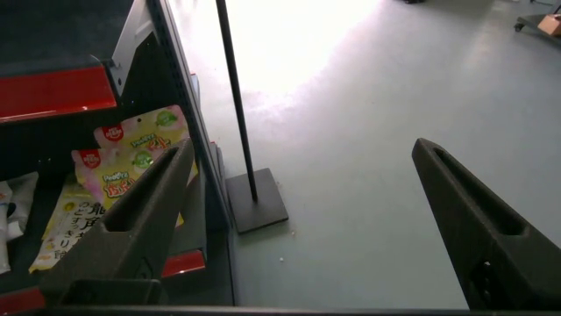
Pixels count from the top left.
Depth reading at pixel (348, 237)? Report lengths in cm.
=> 121cm.
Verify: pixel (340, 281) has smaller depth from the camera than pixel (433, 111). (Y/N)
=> Y.
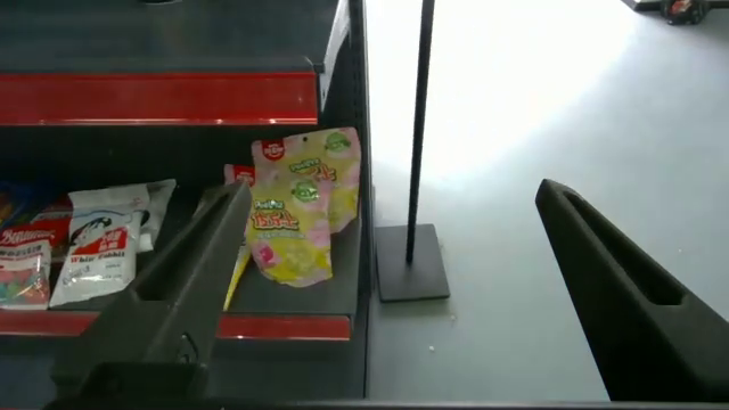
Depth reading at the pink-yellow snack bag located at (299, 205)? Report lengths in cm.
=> 55cm.
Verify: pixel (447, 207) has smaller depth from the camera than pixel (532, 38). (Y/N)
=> Y.
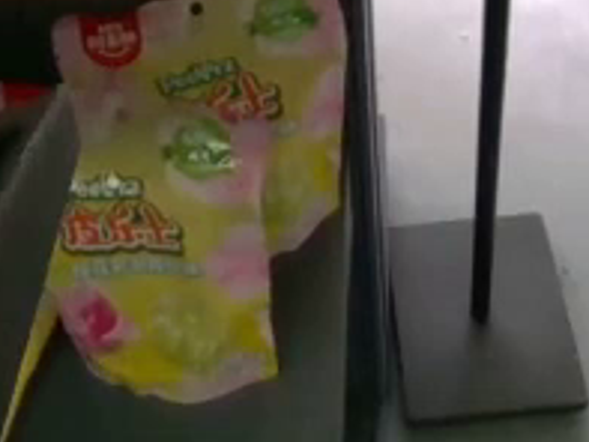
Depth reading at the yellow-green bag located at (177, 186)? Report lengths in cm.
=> 54cm.
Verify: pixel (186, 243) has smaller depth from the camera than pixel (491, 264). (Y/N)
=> Y.
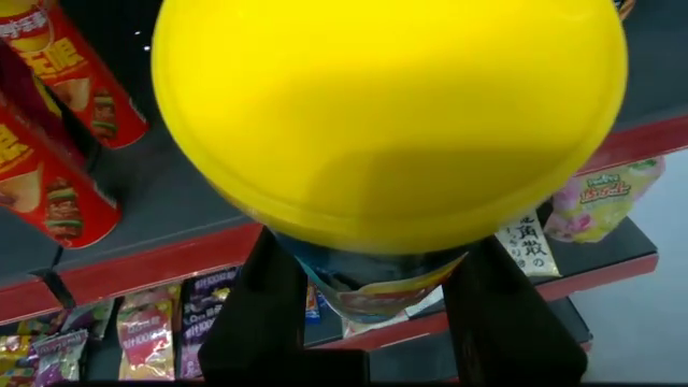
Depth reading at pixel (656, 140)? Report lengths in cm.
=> 35cm.
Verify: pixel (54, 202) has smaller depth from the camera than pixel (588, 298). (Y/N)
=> Y.
